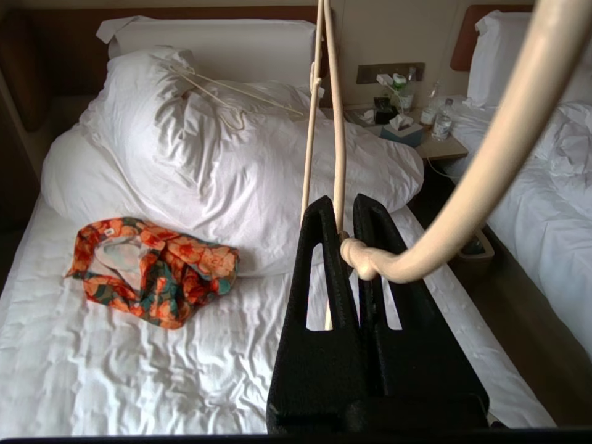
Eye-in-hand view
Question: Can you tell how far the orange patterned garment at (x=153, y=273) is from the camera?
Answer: 95.3 cm

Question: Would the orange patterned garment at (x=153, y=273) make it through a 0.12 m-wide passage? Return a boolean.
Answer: False

